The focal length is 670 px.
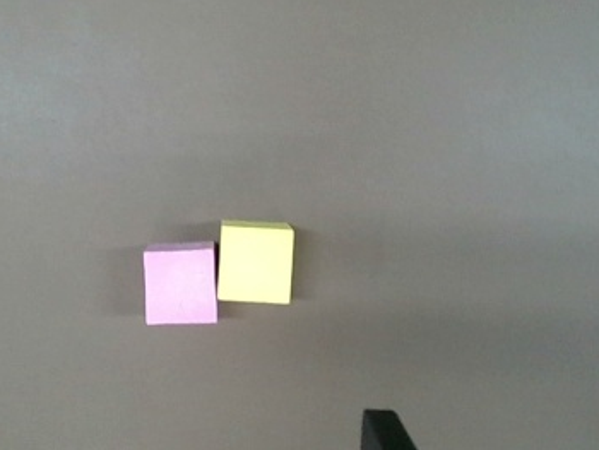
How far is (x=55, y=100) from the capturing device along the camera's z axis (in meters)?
0.58

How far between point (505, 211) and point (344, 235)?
15.0cm

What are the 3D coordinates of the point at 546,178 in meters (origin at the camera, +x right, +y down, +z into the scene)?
(0.224, -0.043, 0.642)

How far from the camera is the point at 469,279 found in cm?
64.3

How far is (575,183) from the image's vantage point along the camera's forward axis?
25.46 inches

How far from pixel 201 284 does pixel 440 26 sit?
12.50 inches

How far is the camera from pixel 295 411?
63.4 centimetres

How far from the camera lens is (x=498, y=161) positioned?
63.5cm

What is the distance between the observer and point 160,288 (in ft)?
1.80

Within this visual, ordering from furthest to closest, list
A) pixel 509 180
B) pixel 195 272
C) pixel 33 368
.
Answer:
pixel 509 180 > pixel 33 368 > pixel 195 272

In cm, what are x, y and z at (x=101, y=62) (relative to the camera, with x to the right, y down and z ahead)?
(-17.9, -14.7, 57.8)

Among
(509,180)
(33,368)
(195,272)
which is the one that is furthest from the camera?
(509,180)

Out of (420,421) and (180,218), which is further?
(420,421)

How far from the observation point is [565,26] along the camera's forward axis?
2.069ft

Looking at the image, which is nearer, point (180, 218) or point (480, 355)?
point (180, 218)

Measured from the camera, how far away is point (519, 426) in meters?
0.66

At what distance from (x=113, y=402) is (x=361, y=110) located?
35.6cm

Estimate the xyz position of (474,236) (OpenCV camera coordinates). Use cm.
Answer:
(15.9, 1.0, 63.9)

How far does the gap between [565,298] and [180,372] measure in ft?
1.20

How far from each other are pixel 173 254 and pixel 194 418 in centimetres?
17.4

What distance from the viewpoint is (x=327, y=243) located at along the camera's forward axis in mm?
622

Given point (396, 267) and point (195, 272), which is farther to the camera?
point (396, 267)

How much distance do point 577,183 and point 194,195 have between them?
1.157ft
